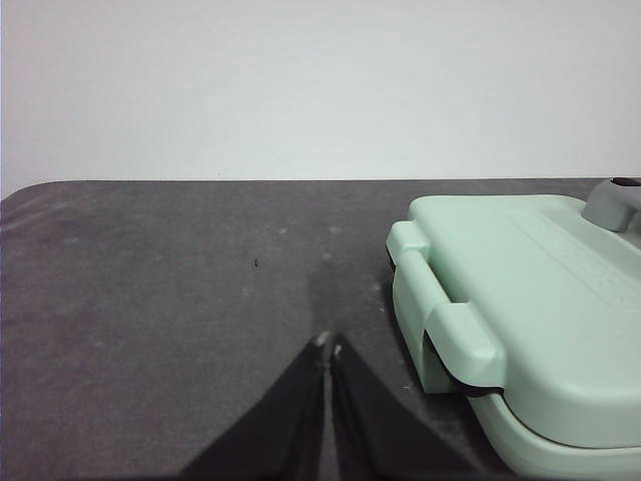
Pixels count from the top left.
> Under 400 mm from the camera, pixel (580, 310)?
Yes
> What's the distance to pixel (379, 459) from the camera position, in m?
Around 0.069 m.
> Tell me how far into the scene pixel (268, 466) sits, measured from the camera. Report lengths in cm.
Depth: 6.8 cm.
